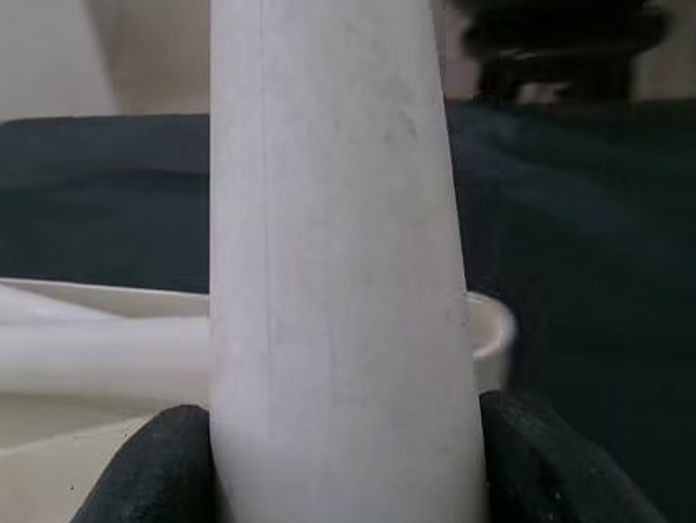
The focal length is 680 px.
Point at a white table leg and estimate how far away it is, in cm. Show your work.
Pixel: (337, 288)
Edge pixels: (213, 356), (470, 356)
Apparent size = 470 - 213 = 257 px
Real size ≈ 3.2 cm
Depth = focal length * real size / apparent size = 680 * 3.2 / 257 = 8.5 cm
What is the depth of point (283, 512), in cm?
7.6
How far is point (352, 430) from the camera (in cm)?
7.6
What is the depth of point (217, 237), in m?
0.089
